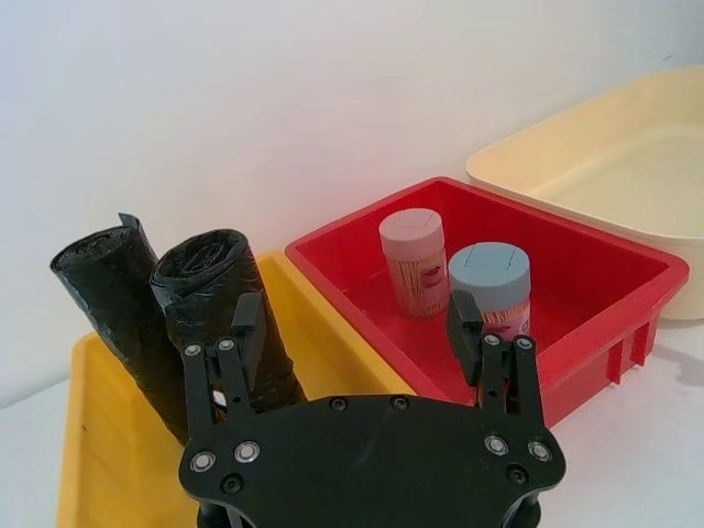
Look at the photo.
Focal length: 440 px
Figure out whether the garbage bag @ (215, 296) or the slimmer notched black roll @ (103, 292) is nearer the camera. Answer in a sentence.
The garbage bag is nearer the lens.

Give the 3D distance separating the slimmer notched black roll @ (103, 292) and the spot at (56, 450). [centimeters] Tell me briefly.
~20.7 centimetres

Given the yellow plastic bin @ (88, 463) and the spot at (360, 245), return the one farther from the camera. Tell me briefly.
The spot at (360, 245), I'd say.

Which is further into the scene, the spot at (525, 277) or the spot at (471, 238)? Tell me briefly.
Probably the spot at (471, 238).

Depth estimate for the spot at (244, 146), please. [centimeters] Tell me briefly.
Somewhere near 41.2 centimetres.

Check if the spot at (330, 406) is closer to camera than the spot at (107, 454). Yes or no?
Yes.

